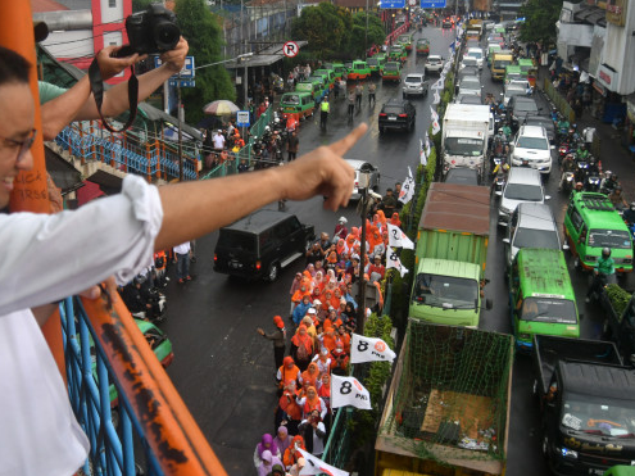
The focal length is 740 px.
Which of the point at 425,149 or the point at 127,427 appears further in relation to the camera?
the point at 425,149

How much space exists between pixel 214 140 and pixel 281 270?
8.57 meters

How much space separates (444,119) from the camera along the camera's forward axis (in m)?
29.1

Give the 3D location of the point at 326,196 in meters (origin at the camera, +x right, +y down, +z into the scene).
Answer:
(0.02, -0.10, 1.84)

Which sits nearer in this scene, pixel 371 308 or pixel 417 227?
pixel 371 308

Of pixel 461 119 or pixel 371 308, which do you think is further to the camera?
pixel 461 119

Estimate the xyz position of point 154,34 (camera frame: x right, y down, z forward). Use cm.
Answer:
(-70, -88, 315)

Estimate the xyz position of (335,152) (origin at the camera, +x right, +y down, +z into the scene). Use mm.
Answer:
(45, -219, 1880)

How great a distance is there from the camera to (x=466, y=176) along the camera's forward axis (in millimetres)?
24508

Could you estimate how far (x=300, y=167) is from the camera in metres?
1.76

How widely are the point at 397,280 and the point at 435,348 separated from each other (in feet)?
10.9

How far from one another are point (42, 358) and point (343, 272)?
1413cm

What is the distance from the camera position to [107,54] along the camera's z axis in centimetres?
324

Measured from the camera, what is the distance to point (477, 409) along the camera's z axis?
40.3 feet

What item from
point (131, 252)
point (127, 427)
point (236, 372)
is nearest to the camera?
point (131, 252)

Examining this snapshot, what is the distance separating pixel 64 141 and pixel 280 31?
40147 millimetres

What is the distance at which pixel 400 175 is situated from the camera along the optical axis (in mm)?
29091

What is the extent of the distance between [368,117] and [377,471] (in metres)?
32.2

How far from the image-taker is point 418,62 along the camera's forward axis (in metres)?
64.0

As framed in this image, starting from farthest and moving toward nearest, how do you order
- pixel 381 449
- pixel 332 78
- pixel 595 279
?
1. pixel 332 78
2. pixel 595 279
3. pixel 381 449

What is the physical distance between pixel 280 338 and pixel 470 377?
3.33 m

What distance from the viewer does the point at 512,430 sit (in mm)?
12795

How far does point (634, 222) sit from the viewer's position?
21.1 meters
